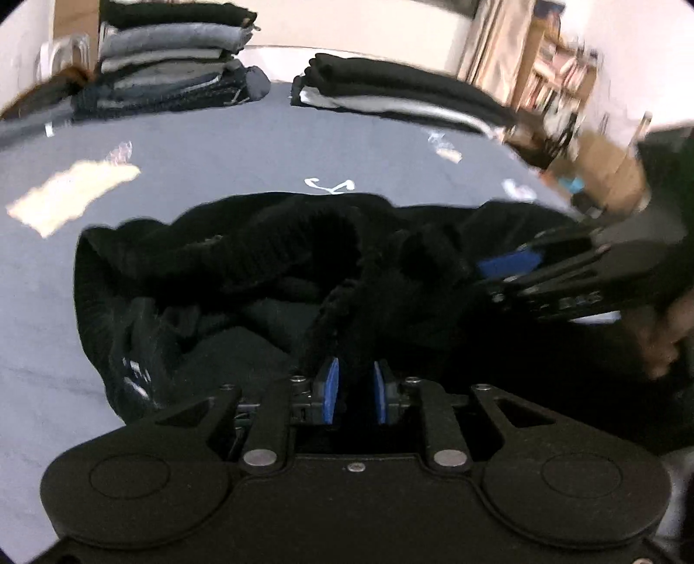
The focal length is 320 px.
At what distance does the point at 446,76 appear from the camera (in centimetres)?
67.1

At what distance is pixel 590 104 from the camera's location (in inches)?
53.71

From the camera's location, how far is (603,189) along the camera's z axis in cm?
138.2

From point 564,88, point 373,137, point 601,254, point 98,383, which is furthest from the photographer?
point 564,88

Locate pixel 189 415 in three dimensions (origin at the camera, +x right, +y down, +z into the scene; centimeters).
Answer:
(-4.6, 3.6, 7.7)

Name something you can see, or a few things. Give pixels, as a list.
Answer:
- black knit garment (260, 260)

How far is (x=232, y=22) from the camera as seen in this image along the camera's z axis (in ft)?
1.600

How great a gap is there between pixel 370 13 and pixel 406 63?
351 mm

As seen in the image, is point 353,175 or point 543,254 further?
point 353,175

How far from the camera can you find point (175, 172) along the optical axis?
1.270 ft

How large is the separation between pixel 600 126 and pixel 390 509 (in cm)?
220.3

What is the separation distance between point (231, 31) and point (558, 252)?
0.711 m

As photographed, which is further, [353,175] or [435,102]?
[435,102]

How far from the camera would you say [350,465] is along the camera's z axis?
0.197 feet

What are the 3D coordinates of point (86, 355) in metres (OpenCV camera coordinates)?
(-0.193, 0.051, 0.172)

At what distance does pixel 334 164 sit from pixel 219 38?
422 millimetres

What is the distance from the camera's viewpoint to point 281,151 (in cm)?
46.4

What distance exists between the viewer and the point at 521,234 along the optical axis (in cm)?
37.0
